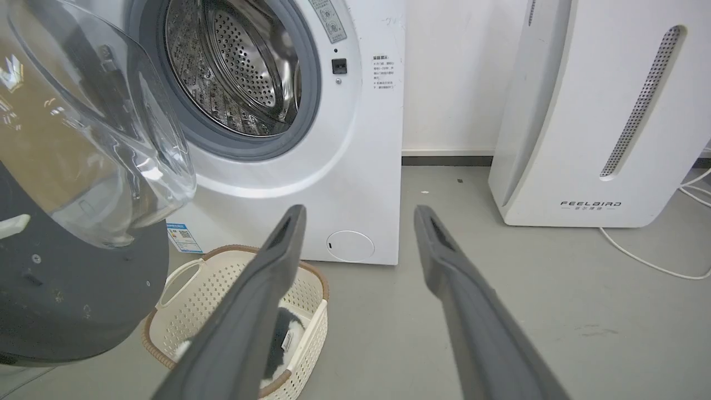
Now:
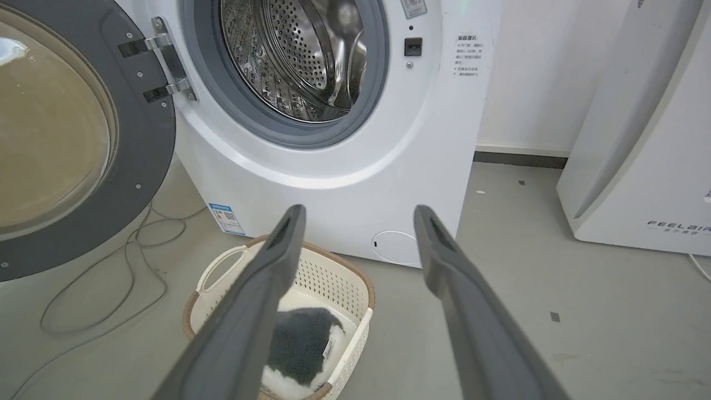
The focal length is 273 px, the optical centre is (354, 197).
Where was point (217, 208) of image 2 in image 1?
[172, 227]
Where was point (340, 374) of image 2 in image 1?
[299, 361]
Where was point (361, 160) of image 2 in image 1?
[308, 167]
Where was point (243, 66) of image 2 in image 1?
[191, 88]
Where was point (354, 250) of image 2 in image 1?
[307, 253]
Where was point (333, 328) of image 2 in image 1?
[292, 323]
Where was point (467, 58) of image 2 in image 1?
[382, 74]
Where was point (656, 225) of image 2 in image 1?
[567, 204]
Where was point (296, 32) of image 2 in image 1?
[243, 55]
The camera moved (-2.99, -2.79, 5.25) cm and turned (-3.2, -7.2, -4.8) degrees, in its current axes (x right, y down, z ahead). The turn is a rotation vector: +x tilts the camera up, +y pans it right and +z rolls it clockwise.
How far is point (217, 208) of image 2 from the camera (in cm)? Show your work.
In image 1: (172, 227)
Lens distortion: small
With the camera's turn undone = (172, 227) rotated by (3.2, 7.2, 4.8) degrees = (217, 197)
Parallax in y = 197 - 208 = -11 px
Pixels from centre = 197 - 197 = 0 px
Depth = (focal length * move down - pixels from centre * move ahead) / parallax = (273 * (-2.79) - 0 * 5.25) / (-11) = (-761.67 - 0) / (-11) = -761.67 / (-11) = 69.2 cm
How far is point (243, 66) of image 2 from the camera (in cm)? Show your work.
In image 1: (191, 88)
Lens distortion: small
With the camera's turn undone = (191, 88) rotated by (3.2, 7.2, 4.8) degrees = (241, 66)
Parallax in x = 241 - 243 = -2 px, too small to triangulate
Depth by eye: about 56.2 cm
